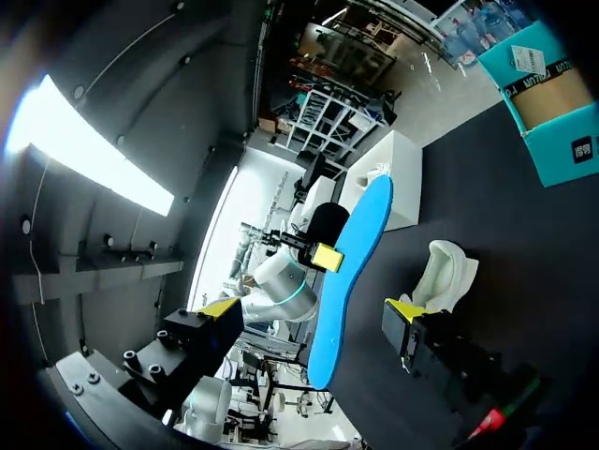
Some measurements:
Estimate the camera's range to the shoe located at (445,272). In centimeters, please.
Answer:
34.6 centimeters, roughly.
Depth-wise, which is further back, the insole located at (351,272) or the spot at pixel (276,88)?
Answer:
I think the spot at pixel (276,88).
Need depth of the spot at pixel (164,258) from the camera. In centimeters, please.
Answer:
It's about 332.3 centimeters away.
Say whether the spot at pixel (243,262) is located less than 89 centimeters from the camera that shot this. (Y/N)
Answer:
N
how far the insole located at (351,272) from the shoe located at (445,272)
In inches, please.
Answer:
I get 11.8 inches.
